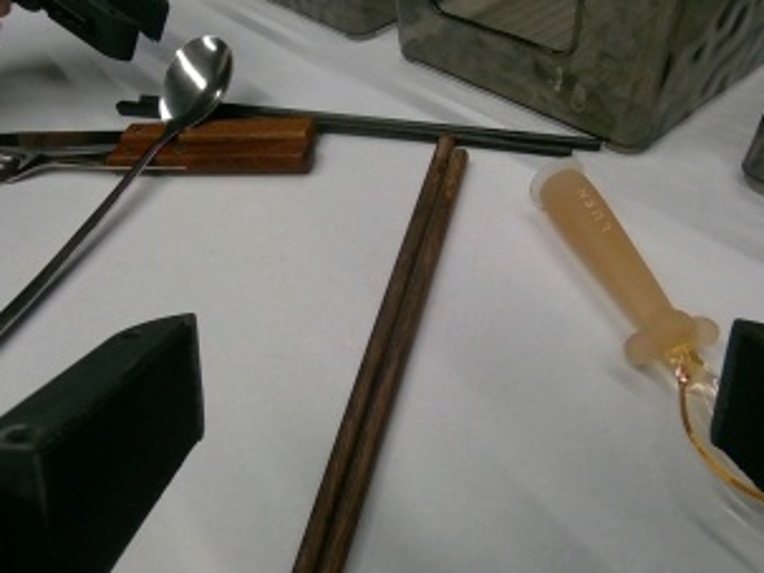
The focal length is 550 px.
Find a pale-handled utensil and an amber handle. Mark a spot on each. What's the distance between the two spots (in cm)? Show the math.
Pale-handled utensil: at (674, 334), depth ≈ 15.0 cm
Amber handle: at (245, 145), depth ≈ 24.2 cm
Offset in the image plane ≈ 16.3 cm
Depth offset = 24.2 − 15.0 = 9.2 cm
Straight-line distance = √(offset in the image plane² + depth offset²) = √(16.3² + 9.2²) = 18.7 cm
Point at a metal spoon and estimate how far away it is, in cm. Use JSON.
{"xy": [202, 66], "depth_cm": 25.9}
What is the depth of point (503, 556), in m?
0.127
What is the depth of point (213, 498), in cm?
14.5
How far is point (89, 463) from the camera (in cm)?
6.1
